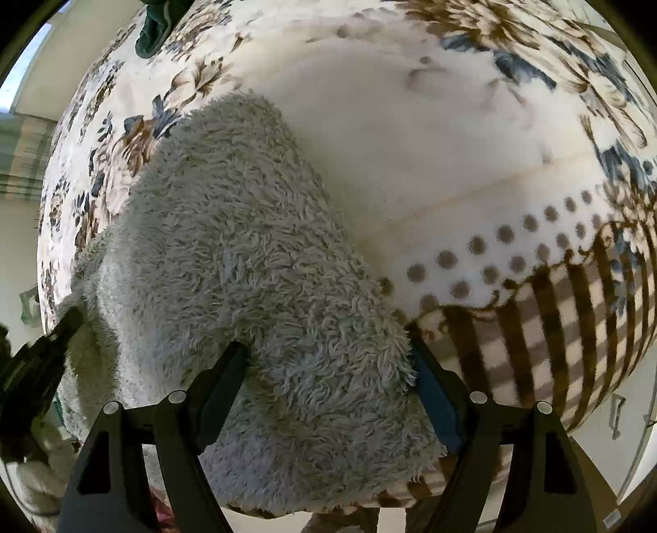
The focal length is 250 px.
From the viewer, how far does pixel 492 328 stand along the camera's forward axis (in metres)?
0.146

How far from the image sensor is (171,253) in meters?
0.136

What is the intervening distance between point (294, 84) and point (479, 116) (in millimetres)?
171

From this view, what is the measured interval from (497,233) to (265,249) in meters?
0.153

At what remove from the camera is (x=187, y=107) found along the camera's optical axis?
237mm

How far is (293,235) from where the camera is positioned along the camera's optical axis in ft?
0.404

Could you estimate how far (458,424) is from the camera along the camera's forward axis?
0.202 feet

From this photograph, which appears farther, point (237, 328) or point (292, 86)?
point (292, 86)

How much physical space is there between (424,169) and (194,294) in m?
0.175

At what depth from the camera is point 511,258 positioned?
14.2 centimetres

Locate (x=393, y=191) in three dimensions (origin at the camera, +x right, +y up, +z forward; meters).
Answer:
(0.047, 0.062, 0.167)

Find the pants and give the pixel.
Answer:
[230,245]

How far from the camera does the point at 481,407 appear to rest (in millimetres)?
64

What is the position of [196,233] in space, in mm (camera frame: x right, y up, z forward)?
(-76, 26, 131)

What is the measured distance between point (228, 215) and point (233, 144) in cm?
4.6

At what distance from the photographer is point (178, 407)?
0.065 meters

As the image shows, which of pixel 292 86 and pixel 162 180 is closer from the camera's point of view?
pixel 162 180
